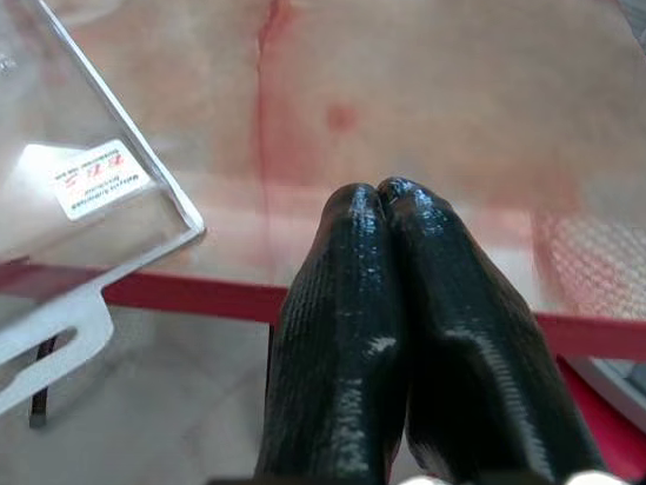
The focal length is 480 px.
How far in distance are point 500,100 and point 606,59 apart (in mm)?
55

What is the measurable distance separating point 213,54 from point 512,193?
0.12 meters

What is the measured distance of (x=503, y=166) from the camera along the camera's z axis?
14.2cm

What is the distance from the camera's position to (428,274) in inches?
2.58

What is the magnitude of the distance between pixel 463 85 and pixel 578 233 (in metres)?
0.07

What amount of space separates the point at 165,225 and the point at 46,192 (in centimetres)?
3.8

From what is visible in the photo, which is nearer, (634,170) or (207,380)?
(634,170)

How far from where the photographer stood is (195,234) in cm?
12.6

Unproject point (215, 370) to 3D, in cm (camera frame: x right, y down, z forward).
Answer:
(-19.7, 23.6, 86.9)

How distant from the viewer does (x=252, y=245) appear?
0.12 meters

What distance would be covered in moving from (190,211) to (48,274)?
3.9 centimetres

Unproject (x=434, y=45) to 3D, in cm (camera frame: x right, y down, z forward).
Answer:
(4.4, -7.8, 18.5)

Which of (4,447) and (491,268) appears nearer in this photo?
(491,268)

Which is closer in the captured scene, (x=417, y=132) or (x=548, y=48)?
(x=417, y=132)

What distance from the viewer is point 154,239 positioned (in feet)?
0.41

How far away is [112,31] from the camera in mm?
189

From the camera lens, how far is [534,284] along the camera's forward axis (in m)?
0.12

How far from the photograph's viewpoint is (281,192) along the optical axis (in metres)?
0.14

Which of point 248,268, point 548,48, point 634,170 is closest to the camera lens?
point 248,268

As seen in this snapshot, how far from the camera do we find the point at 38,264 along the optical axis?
0.403 feet

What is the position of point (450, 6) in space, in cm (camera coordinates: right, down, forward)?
(5.6, -10.4, 20.5)

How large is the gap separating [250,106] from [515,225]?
94 mm

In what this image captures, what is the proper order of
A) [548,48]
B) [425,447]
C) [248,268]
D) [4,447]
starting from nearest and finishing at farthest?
[425,447] < [248,268] < [548,48] < [4,447]
